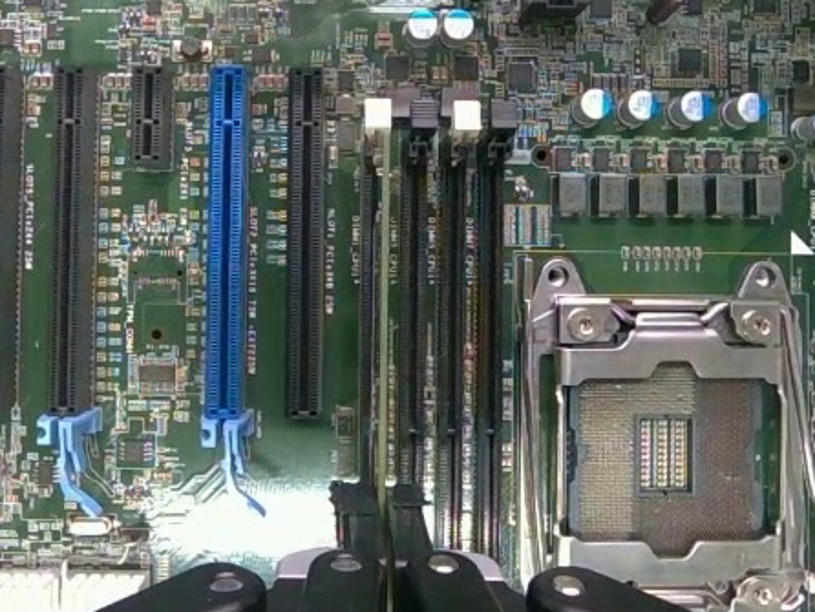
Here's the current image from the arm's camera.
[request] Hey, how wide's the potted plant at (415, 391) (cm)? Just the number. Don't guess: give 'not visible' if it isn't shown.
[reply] not visible
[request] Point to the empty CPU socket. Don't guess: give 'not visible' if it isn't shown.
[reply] (666, 453)
